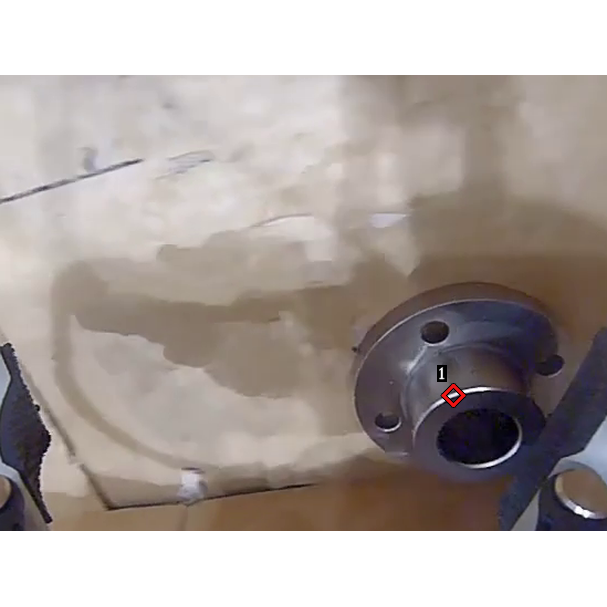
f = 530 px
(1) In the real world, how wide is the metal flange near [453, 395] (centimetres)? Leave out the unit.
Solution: 4.2
